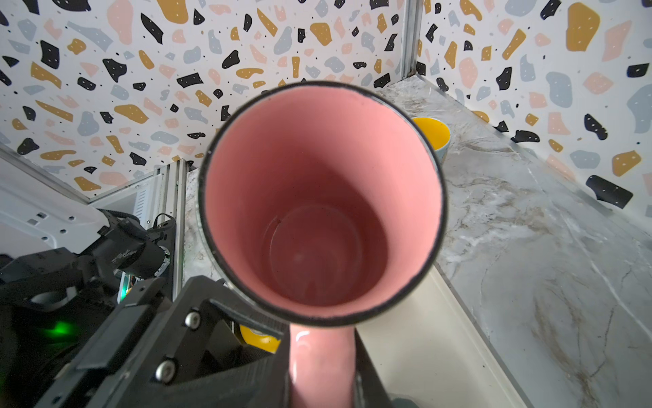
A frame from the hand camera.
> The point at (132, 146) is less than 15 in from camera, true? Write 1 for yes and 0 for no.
0
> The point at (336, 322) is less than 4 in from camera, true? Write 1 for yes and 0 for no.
1
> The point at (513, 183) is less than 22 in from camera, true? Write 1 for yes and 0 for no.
1
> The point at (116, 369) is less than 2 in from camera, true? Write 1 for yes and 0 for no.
0
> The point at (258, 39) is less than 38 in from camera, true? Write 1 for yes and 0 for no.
1
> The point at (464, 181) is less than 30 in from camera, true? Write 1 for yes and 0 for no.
1
